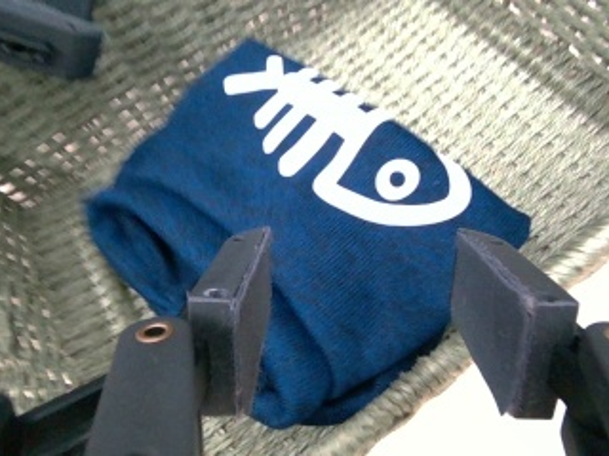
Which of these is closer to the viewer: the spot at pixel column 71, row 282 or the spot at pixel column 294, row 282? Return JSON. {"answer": "spot at pixel column 294, row 282"}
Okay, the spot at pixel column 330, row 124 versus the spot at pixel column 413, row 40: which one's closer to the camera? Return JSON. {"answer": "spot at pixel column 330, row 124"}
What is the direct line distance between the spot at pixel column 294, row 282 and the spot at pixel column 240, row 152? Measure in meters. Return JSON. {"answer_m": 0.084}
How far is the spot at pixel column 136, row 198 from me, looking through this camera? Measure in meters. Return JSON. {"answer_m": 0.225}
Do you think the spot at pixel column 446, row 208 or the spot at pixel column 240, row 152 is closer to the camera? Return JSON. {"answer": "spot at pixel column 446, row 208"}
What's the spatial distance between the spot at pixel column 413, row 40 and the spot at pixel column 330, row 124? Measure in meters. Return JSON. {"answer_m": 0.137}
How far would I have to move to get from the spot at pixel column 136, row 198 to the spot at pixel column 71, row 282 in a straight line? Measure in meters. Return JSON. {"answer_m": 0.091}
